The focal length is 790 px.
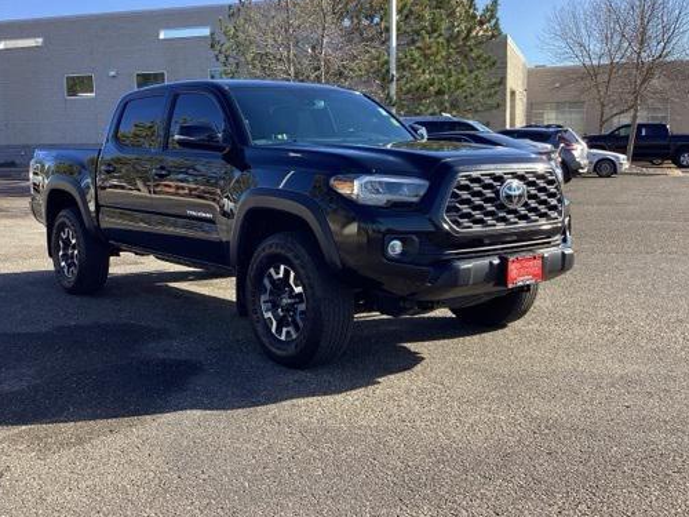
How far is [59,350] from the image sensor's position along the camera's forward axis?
577cm

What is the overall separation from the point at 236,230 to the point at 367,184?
121 cm

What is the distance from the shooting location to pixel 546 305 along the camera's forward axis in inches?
282

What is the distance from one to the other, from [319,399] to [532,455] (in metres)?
1.36

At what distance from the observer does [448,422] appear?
4.31 metres

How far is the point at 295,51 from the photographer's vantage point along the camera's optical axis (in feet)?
73.8

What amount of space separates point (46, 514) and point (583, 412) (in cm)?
284

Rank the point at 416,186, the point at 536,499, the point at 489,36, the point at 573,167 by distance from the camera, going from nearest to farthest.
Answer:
1. the point at 536,499
2. the point at 416,186
3. the point at 573,167
4. the point at 489,36

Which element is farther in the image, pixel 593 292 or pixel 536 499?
pixel 593 292

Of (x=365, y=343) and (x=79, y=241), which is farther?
(x=79, y=241)

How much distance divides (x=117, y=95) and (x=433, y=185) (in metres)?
35.9

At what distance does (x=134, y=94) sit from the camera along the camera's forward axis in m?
7.25

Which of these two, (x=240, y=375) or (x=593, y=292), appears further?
(x=593, y=292)

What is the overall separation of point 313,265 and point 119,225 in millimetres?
2829

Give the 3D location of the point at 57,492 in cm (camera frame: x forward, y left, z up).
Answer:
(350, 128, -105)

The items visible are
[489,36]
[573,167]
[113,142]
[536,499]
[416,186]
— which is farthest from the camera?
[489,36]

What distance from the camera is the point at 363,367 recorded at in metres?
5.33

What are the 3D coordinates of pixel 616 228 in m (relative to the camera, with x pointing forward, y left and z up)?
(12.77, -4.37, 0.49)

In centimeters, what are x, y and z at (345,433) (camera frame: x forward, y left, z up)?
(417, 0, -92)

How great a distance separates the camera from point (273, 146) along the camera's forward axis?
5428 millimetres

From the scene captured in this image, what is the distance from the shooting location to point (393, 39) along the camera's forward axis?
22.2m

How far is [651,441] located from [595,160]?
81.0 feet

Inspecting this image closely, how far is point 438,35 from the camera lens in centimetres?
2768
